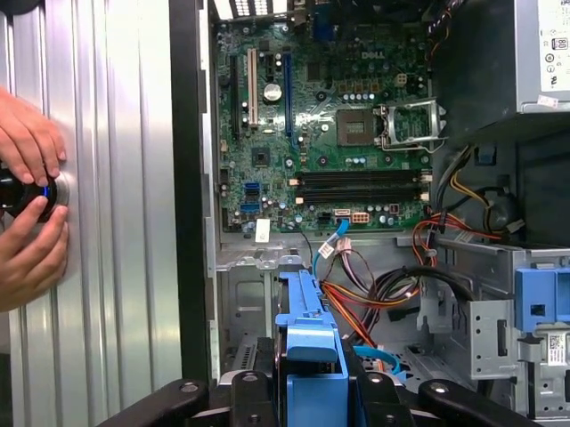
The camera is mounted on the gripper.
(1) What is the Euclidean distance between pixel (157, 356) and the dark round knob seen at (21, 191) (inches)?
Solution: Roughly 9.6 inches.
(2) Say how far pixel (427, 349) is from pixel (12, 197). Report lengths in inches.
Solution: Roughly 19.7 inches.
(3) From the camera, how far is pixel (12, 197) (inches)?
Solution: Roughly 14.8 inches.
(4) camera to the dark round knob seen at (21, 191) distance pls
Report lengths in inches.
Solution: Roughly 14.8 inches.
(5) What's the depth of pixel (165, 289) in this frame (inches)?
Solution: Roughly 16.9 inches.
